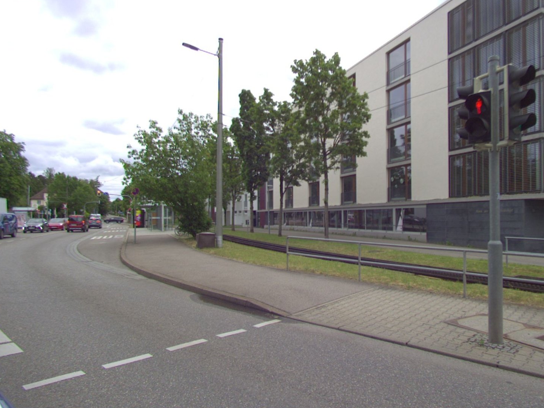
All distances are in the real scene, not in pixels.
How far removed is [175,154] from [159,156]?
184cm

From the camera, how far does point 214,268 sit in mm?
10666

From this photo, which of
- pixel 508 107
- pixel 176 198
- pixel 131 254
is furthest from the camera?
pixel 176 198

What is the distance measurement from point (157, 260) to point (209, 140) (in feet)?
32.7

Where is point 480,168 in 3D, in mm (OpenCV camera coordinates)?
(10921, -1835, 19215)

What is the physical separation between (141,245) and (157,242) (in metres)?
1.91

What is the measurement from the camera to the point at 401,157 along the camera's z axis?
27895mm

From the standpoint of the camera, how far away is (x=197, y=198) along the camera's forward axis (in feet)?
67.7

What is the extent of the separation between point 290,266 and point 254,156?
2827 cm

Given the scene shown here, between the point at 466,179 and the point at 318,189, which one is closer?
the point at 466,179

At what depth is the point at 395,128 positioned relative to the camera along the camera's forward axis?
84.6 feet

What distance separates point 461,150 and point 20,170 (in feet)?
264

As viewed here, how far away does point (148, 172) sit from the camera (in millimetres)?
19960

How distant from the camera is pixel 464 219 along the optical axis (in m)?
18.4

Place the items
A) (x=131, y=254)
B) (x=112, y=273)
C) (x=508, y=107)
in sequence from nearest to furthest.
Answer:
1. (x=508, y=107)
2. (x=112, y=273)
3. (x=131, y=254)

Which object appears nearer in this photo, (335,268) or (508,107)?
(508,107)

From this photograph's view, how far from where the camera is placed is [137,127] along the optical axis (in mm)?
19914

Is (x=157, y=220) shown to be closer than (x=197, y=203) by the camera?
No

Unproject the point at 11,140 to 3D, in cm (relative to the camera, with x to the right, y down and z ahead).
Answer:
(-4908, -1159, 7416)

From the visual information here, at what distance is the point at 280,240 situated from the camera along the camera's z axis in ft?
81.3

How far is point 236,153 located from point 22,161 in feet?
188

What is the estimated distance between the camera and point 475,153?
19.4 m

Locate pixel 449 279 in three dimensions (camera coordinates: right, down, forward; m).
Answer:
(4.95, 2.05, 10.24)
